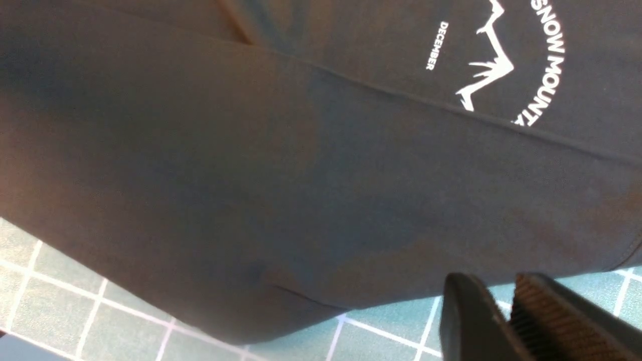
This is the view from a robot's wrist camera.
**Question:** What depth does the camera see the point at (451, 174) at (cm)? Format: JSON
**Answer:** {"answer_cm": 27.1}

**Question:** I want to know how far the point at (451, 174) is from the point at (509, 17). [cm] Format: JSON
**Answer:** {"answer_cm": 10.1}

**Question:** Can you tell how far the point at (571, 47) is from the camera (cm)? Format: JSON
**Answer:** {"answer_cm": 27.2}

**Question:** Is the gap between the camera and the point at (26, 47) smaller than 50 centimetres? Format: JSON
**Answer:** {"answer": true}

**Question:** If I drew a straight line from the point at (229, 22) to the point at (571, 47), how long would it be (cm)? Format: JSON
**Answer:** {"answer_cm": 20.7}

